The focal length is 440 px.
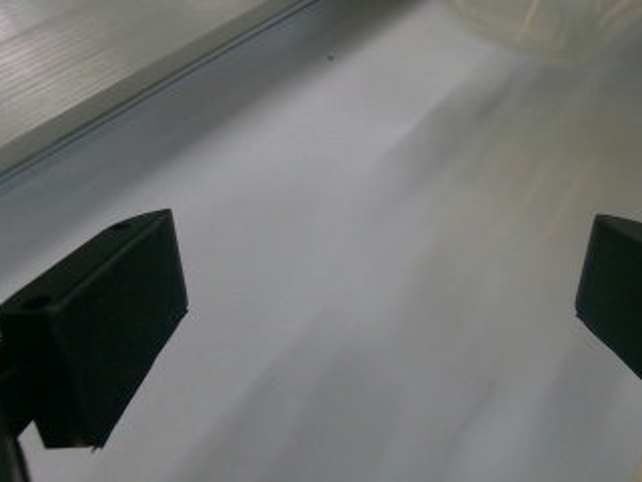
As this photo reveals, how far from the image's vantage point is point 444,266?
0.16 m

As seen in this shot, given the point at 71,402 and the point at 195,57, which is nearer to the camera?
the point at 71,402

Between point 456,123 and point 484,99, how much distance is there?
0.081 ft

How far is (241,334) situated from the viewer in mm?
147

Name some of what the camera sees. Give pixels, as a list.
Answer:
- bowl (558, 25)

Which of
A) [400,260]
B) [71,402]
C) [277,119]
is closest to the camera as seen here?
[71,402]

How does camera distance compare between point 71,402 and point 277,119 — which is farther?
point 277,119

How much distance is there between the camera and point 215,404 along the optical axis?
134mm

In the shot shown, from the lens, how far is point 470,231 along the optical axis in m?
0.17

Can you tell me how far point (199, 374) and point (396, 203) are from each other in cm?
9.6

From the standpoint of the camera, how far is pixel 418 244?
16.5cm

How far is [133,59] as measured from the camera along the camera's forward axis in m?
0.21

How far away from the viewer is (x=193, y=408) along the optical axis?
0.13m

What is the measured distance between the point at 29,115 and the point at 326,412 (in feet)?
0.55

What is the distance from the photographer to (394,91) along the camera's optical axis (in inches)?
8.43

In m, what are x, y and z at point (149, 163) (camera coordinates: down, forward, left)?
(-0.033, 0.191, 0.073)

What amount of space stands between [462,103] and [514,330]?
4.61 inches

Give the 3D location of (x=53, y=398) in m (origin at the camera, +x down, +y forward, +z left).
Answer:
(0.024, 0.068, 0.040)
